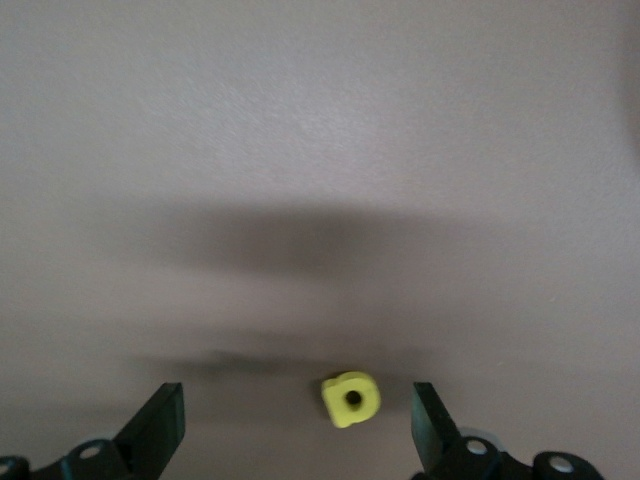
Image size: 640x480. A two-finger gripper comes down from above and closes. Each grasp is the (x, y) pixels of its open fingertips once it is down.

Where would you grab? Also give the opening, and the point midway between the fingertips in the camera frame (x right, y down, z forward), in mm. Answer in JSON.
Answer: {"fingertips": [[305, 407], [397, 383]], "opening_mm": 49, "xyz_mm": [15, 77, 198]}

